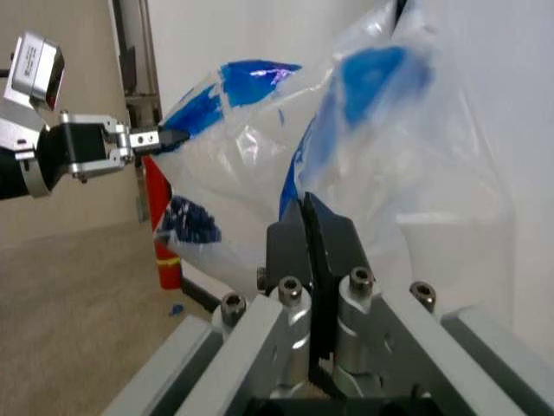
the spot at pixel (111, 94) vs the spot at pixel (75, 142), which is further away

the spot at pixel (111, 94)

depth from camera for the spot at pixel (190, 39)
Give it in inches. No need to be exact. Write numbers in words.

twenty-nine inches

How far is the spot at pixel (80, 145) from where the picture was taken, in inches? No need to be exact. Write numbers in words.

ten inches

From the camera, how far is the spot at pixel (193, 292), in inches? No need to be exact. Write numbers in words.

thirty-nine inches

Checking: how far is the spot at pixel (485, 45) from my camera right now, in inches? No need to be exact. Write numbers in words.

fourteen inches

